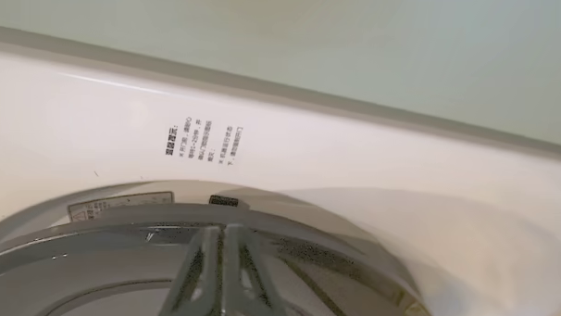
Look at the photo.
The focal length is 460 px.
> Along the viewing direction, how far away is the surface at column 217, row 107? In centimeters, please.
Looks like 27.6 centimeters.
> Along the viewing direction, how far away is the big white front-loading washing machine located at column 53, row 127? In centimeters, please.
Looks like 26.4 centimeters.
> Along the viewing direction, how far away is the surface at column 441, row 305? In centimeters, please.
Looks like 41.7 centimeters.
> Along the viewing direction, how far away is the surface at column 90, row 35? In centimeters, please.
Looks like 23.9 centimeters.
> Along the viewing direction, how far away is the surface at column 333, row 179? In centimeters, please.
Looks like 32.0 centimeters.
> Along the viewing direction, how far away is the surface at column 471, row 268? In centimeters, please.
Looks like 39.4 centimeters.
